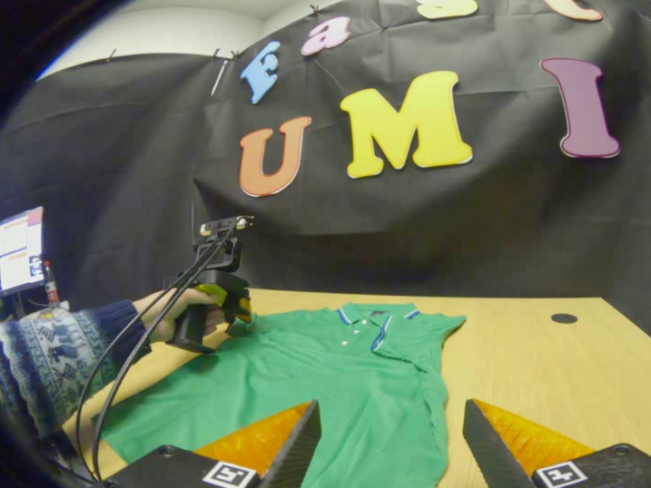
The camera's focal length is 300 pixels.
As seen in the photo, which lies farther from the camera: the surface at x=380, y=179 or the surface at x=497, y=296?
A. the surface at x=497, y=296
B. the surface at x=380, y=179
B.
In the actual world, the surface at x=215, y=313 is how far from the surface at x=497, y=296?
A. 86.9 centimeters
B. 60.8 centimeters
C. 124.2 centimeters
B.
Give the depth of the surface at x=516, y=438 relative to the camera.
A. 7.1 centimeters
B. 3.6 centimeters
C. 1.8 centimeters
A.
